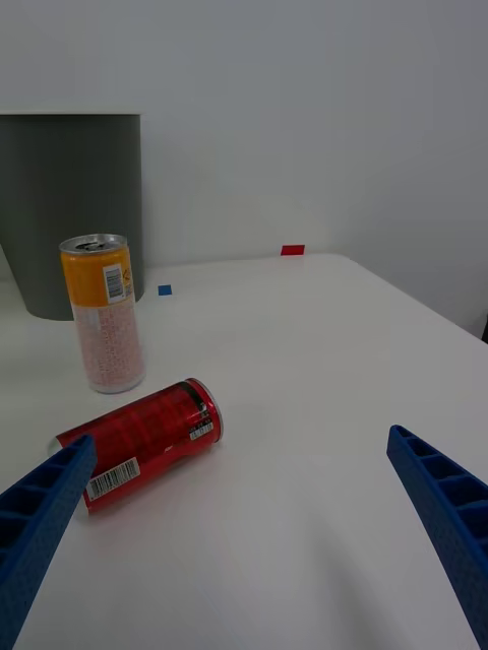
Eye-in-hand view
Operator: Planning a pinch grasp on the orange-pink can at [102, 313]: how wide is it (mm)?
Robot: 49 mm
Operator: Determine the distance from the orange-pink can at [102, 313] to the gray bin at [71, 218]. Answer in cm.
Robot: 17.0 cm
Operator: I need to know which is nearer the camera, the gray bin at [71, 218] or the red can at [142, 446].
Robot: the red can
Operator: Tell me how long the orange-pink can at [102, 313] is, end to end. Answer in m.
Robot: 0.139 m
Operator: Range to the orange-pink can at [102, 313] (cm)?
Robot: 32.0 cm
